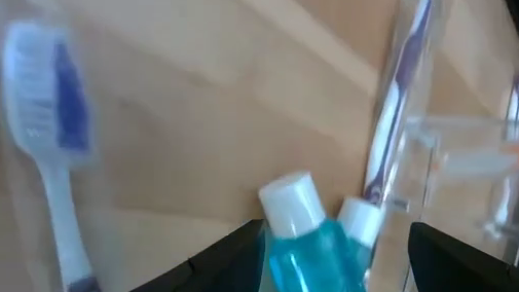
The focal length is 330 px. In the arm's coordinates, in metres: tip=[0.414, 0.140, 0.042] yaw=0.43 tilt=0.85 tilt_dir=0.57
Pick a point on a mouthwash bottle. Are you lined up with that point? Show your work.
Mouthwash bottle: at (307, 266)
Spot straight below the gripper: (277, 215)
Offset right in the picture ≈ 0.007 m
Offset up in the picture ≈ -0.022 m
Picture right, in the arm's axes = (cos(yaw), sin(yaw)) = (cos(0.43), sin(0.43)) = (0.909, 0.417)
Picture up, in the arm's axes = (-sin(yaw), cos(yaw)) = (-0.417, 0.909)
Move = offset right × picture right + offset up × picture up = 0.007 × (0.909, 0.417) + (-0.022) × (-0.417, 0.909) = (0.016, -0.017) m
New position = tip + move = (0.414, 0.140) + (0.016, -0.017) = (0.430, 0.123) m
Distance to move = √(0.016² + (-0.017)²) = 0.023 m
Lined up (within 0.02 m)? 0.023 ≥ 0.02, so no
